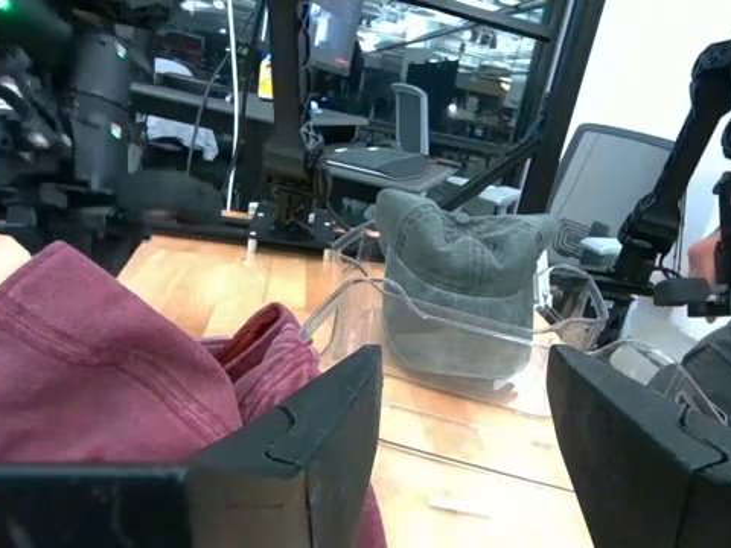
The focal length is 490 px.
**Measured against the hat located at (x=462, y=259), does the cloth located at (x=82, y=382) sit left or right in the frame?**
left

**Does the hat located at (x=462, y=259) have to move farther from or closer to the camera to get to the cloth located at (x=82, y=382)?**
closer

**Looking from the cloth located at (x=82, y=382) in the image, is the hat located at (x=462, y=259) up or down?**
up

